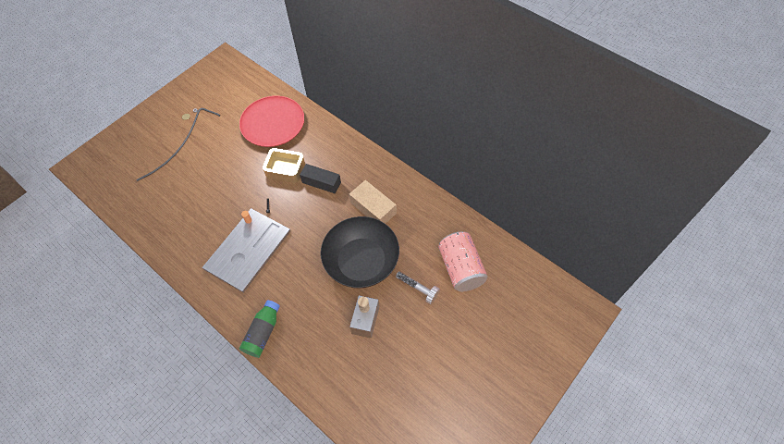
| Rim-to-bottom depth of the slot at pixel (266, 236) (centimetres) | 0.3 cm |
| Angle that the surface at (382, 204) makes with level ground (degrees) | 0° |
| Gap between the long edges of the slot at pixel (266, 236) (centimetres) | 2.2 cm |
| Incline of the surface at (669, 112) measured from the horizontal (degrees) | 90° |
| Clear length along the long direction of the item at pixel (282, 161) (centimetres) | 7.0 cm |
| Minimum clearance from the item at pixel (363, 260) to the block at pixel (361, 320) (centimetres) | 1.7 cm |
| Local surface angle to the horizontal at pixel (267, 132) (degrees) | 0° |
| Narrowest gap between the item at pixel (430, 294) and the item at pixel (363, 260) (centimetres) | 1.2 cm |
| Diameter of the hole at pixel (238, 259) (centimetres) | 3.1 cm |
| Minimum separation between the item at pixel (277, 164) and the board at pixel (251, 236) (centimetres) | 9.5 cm |
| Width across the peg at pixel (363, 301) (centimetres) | 2.1 cm |
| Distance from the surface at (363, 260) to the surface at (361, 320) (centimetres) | 15.6 cm |
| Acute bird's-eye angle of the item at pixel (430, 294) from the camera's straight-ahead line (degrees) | 54° |
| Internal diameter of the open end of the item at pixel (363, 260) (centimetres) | 16.8 cm |
